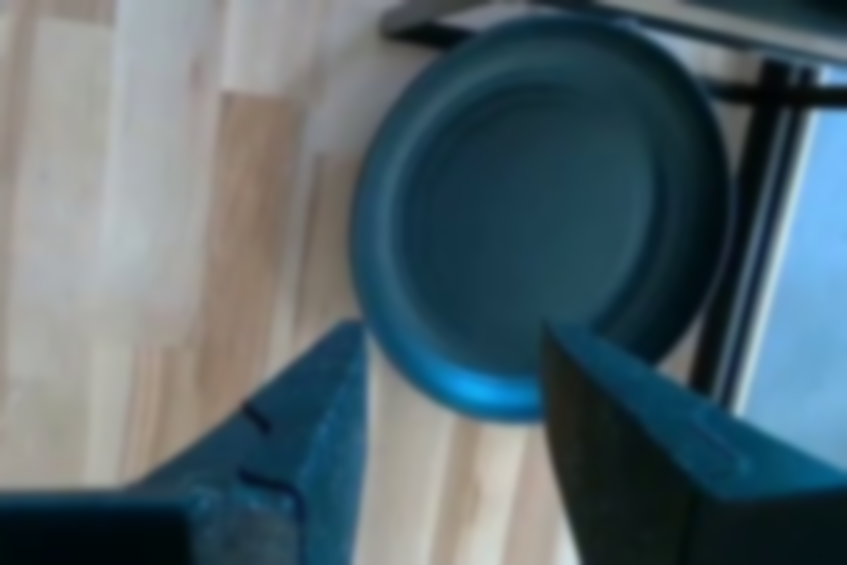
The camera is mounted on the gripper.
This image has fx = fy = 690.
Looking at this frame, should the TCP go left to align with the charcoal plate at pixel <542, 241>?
No

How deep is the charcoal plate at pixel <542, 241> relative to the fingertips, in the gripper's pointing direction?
23 cm

